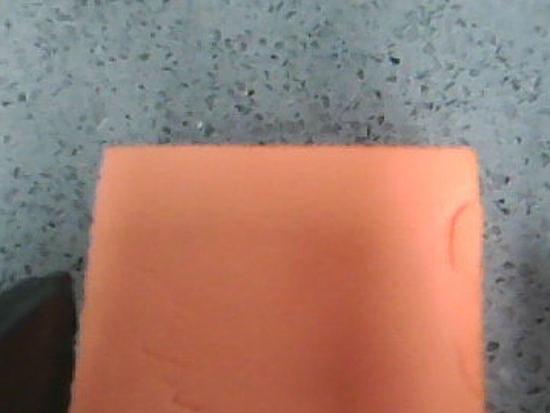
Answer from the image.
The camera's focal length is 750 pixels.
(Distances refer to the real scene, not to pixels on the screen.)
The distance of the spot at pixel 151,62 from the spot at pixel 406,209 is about 0.103 m.
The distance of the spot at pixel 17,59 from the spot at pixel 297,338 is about 0.128 m.
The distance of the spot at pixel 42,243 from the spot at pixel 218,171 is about 0.086 m.
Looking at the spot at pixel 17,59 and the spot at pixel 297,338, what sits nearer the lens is the spot at pixel 297,338.
